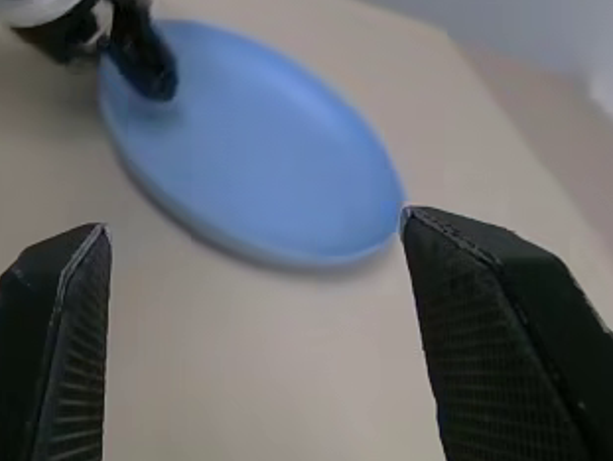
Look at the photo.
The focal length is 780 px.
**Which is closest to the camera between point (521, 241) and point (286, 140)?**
point (521, 241)

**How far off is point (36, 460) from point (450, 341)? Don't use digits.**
five centimetres

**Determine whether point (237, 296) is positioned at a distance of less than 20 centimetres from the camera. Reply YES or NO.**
NO

